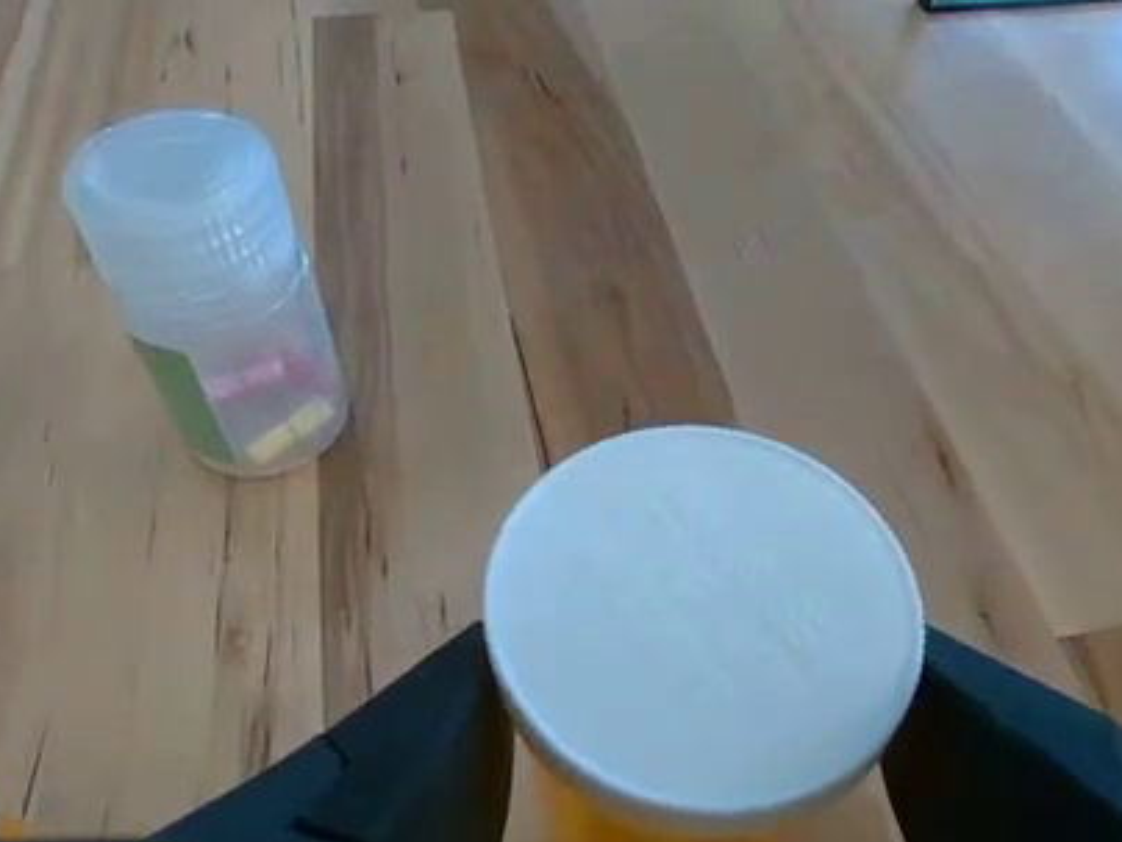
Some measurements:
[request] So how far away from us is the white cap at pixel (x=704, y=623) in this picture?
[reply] 89 mm
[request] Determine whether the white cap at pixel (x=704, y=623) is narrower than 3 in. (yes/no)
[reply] yes
